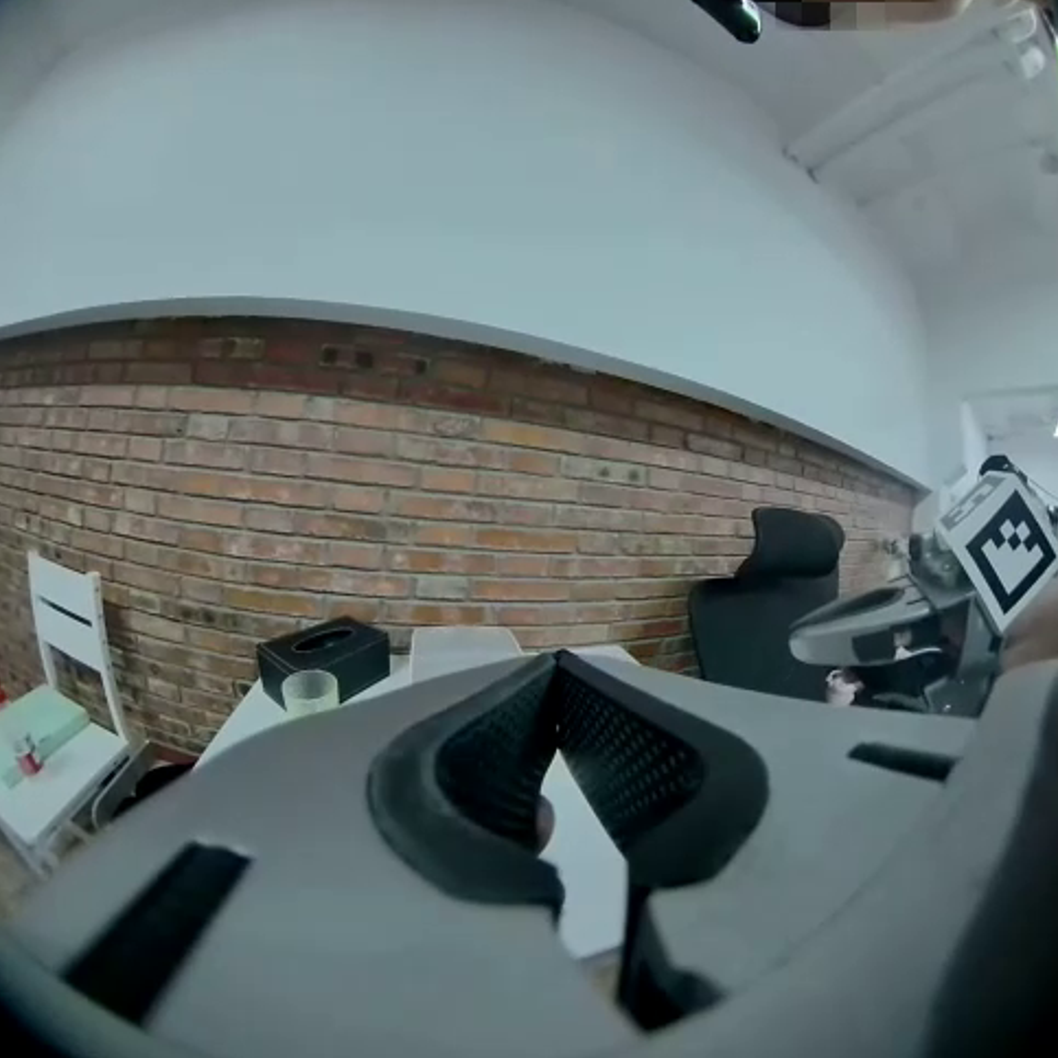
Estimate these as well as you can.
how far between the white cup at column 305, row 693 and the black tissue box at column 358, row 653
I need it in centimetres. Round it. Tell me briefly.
approx 12 cm
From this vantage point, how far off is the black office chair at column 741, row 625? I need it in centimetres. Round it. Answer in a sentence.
It's about 68 cm away.
